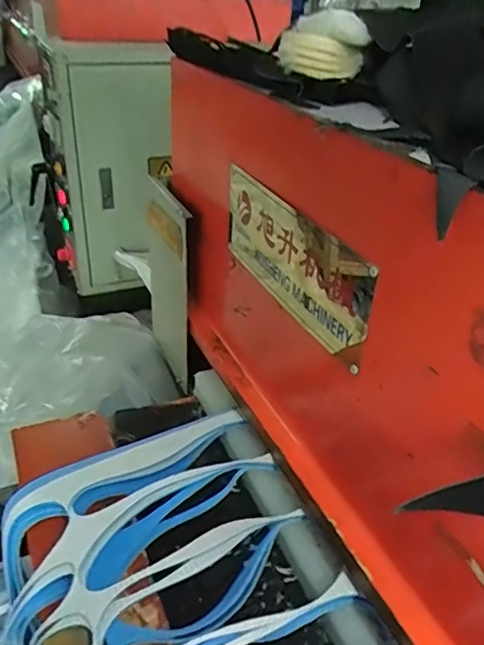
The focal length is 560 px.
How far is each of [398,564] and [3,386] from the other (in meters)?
0.577

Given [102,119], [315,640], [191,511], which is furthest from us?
[102,119]

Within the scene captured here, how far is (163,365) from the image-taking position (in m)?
1.022

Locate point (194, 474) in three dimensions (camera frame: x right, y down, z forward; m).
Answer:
(-0.049, 0.157, 0.583)

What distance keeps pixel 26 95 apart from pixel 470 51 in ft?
3.332

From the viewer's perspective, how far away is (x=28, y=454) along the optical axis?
2.290 ft

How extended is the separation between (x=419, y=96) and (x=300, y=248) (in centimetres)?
17.6

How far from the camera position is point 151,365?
1010 millimetres

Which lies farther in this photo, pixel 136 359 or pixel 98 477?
pixel 136 359

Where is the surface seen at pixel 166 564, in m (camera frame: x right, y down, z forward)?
(-0.064, 0.207, 0.480)

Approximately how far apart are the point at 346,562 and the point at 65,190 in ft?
3.251

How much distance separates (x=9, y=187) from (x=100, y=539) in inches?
40.34

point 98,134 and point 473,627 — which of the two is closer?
point 473,627

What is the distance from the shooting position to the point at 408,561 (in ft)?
1.659

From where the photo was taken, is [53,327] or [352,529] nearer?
[352,529]

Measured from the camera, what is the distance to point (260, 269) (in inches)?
24.73

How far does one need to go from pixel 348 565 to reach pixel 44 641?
0.268 m

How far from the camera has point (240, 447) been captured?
69.4 centimetres

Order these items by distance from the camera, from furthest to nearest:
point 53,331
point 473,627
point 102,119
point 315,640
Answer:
point 102,119 > point 53,331 > point 315,640 > point 473,627

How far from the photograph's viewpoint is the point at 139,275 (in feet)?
4.175

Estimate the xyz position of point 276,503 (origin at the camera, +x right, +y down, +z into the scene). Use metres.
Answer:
(0.039, 0.200, 0.618)

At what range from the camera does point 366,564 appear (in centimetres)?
48.5

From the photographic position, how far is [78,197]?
50.21 inches
